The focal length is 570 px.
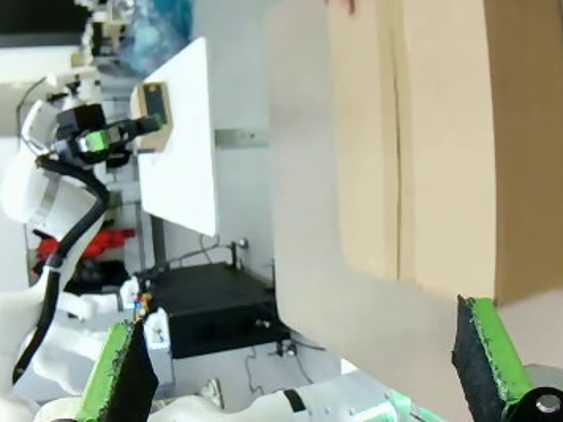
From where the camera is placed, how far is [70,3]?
5.524 metres

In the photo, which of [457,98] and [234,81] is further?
[234,81]

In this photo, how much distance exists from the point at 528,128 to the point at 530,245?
9.7cm

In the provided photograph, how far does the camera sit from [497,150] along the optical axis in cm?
42.8

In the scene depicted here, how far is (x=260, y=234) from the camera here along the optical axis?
3362mm

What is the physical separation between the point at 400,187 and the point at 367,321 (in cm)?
32.7

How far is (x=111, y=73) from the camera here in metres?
4.946

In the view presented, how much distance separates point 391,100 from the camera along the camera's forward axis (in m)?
0.550

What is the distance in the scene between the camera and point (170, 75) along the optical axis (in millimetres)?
1931

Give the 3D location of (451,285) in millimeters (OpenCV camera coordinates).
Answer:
(148, 65, 487)

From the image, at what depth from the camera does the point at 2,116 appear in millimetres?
5249

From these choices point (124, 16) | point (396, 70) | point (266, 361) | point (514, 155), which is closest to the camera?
point (514, 155)

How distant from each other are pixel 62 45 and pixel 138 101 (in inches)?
164.41

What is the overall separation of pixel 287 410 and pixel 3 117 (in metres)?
5.298

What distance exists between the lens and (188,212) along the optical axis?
1861mm

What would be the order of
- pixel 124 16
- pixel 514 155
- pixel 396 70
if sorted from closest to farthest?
pixel 514 155 → pixel 396 70 → pixel 124 16

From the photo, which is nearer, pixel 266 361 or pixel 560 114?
pixel 560 114

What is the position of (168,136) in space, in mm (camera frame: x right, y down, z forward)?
(-398, -261, 1994)

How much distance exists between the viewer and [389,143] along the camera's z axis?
0.558 meters

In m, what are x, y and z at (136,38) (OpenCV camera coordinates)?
(-1.117, -1.325, 4.219)

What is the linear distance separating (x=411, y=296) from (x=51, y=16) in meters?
5.802

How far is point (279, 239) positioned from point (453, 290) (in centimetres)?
62.7
